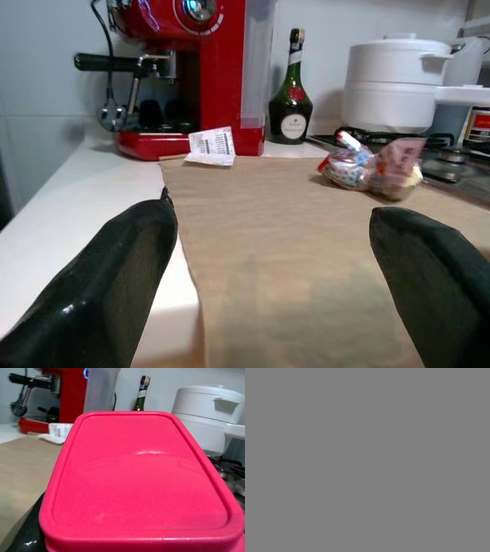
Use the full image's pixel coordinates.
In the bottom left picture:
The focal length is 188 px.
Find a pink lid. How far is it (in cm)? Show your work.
Pixel: (142, 480)
Edge pixels: (46, 488), (228, 488)
Size in the image = 228 − 46 = 182 px
True size ≈ 6.1 cm
Distance from the camera = focal length × true size ÷ size in the image = 188 × 6.1 ÷ 182 = 6.3 cm
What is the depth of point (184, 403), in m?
0.52
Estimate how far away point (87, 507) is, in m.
0.06
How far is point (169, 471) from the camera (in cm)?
6.9
